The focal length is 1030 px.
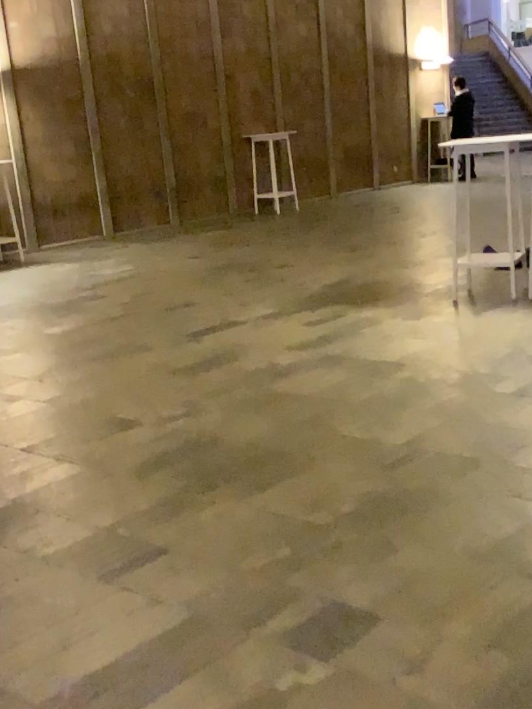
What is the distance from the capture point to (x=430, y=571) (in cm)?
340

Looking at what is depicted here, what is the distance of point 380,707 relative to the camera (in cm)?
265

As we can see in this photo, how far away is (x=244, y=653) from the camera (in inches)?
118

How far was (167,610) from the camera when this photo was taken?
10.8 ft

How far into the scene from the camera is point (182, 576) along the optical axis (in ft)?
11.6

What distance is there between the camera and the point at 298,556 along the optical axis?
361cm
